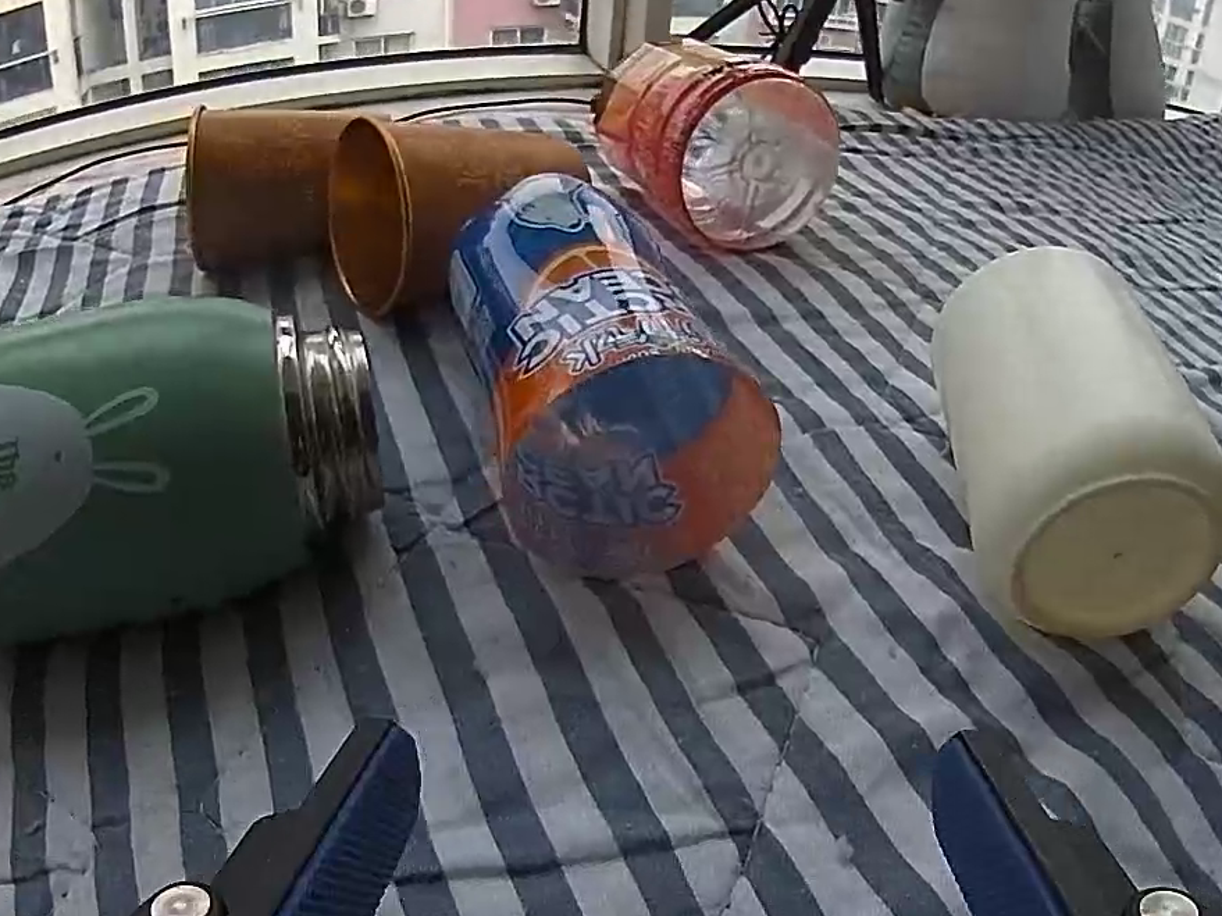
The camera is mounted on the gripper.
<question>To get the green flask out of the picture by the shortest sideways route, do I slide it right or left?</question>
<answer>Left.</answer>
<question>Which image direction, left or right, takes a centred tool away from the green flask?</question>
<answer>Right.</answer>
<question>To increase the gap between the cream-white cup located at 1076,430 and the orange-blue cup located at 604,388 by moving only the cream-white cup located at 1076,430, do I sweep it left or right in the image?</question>
<answer>Right.</answer>
<question>Which direction, left or right from the camera's perspective, does the orange-blue cup located at 604,388 travel if someone pushes it directly toward the cream-white cup located at 1076,430?</question>
<answer>Right.</answer>
